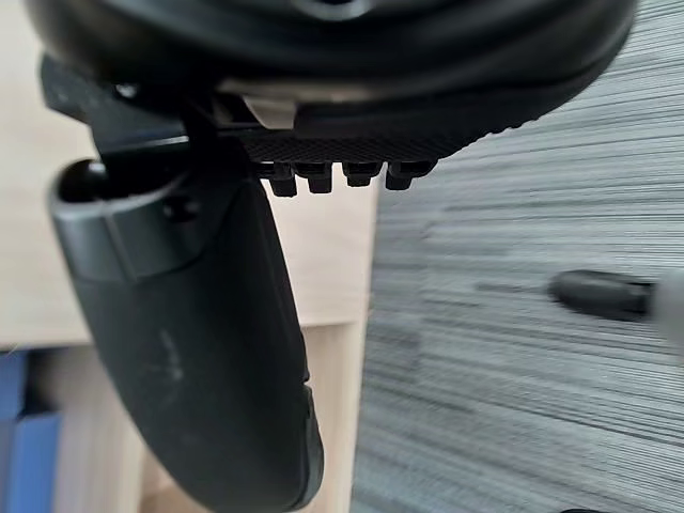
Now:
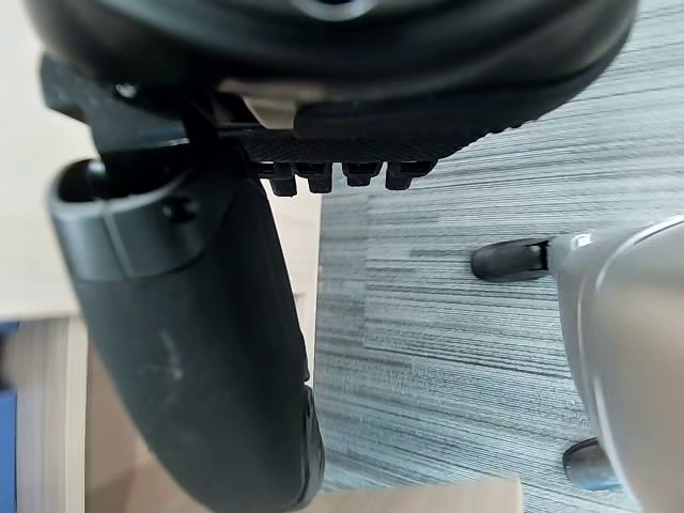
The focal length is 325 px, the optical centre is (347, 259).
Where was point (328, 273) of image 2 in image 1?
[379, 301]
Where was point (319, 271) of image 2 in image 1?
[368, 300]
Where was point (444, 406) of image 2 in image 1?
[513, 463]
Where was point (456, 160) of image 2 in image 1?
[528, 192]
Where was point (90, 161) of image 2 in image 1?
on the gripper
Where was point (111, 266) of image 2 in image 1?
on the gripper
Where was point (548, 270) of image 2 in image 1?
[645, 314]
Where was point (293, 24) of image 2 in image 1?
on the gripper
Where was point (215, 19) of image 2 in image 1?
on the gripper
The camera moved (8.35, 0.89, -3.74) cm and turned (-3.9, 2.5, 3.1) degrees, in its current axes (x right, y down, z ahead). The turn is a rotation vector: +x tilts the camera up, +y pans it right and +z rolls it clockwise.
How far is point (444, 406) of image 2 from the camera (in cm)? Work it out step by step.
In image 1: (513, 463)
Lens distortion: small
Corrected for the turn = (513, 463) rotated by (3.9, -2.5, -3.1) degrees = (499, 421)
Parallax in x = 499 - 444 = 55 px
Pixels from centre = 499 - 347 = 152 px
Depth = (focal length * move right - pixels from centre * move ahead) / parallax = (325 * 8.35 - 152 * (-3.74)) / 55 = (2713.75 - (-568.48)) / 55 = 3282.23 / 55 = 59.7 cm
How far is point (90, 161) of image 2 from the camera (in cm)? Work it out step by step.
In image 1: it moves with the camera, so can't triangulate
Depth by eye ≈ 5.5 cm
